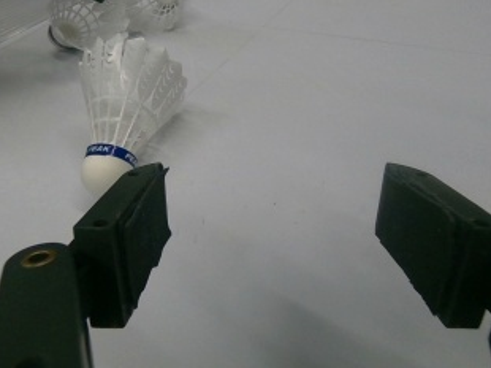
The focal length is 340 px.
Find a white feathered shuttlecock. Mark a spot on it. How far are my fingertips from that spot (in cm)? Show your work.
Where the fingertips would meet: at (271, 204), depth: about 11.2 cm
White feathered shuttlecock: at (135, 81), depth: about 17.9 cm
Forward = object depth - fingertip depth = 17.9 - 11.2 = 6.7 cm
Right of the fingertips: about -6.6 cm
Down from the fingertips: about -5.9 cm
Straight-line distance = sqrt(forward^2 + right^2 + down^2) = sqrt(6.7^2 + (-6.6)^2 + (-5.9)^2) = 11.1 cm
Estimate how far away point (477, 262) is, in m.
0.070
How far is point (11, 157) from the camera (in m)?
0.216
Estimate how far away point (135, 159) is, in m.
0.177
